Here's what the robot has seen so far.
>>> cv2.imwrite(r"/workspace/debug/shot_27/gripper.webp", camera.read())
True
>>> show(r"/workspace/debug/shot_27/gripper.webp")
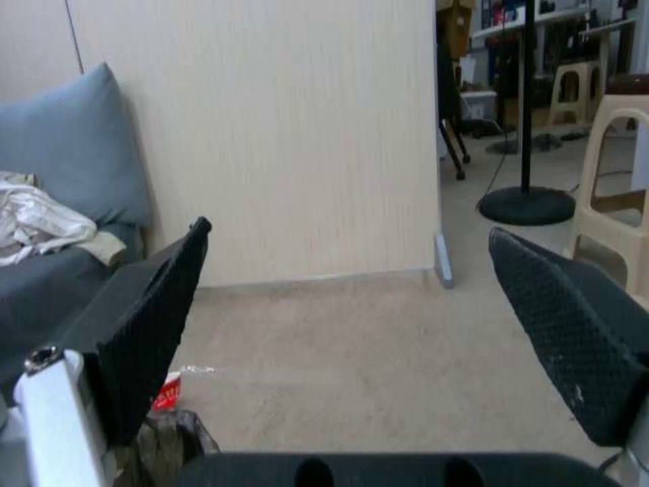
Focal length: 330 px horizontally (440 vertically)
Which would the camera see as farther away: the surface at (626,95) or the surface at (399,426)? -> The surface at (626,95) is the farther one.
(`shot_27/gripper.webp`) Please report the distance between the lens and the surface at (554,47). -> Close to 417.8 cm.
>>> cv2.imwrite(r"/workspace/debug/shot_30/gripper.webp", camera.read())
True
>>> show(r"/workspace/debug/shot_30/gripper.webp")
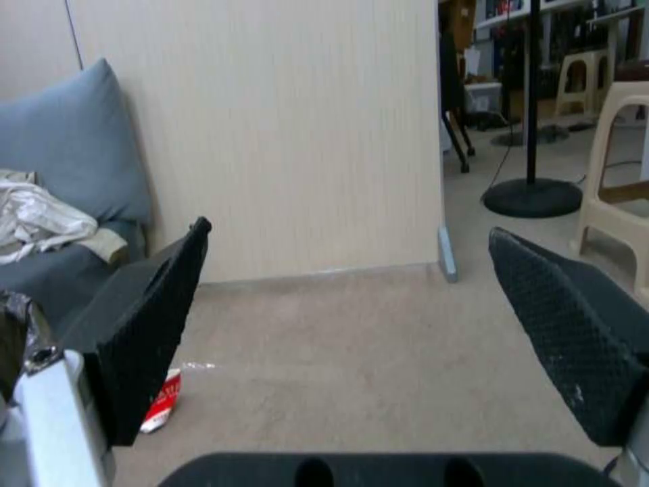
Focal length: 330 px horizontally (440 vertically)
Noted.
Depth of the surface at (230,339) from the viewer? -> Somewhere near 104.3 cm.
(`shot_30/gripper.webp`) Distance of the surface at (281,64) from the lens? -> 112.0 cm.
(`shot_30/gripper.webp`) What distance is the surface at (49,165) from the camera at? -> Around 115.3 cm.
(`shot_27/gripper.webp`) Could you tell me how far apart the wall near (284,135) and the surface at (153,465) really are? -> I'd say 92.2 cm.
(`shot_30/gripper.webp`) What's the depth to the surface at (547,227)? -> It's roughly 131.0 cm from the lens.
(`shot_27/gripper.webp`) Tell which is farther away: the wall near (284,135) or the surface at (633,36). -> My answer is the surface at (633,36).
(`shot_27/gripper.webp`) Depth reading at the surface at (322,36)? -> It's 109.3 cm away.
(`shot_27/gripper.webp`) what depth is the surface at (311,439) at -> 70.7 cm, roughly.
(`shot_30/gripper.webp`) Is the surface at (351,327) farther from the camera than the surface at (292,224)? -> No
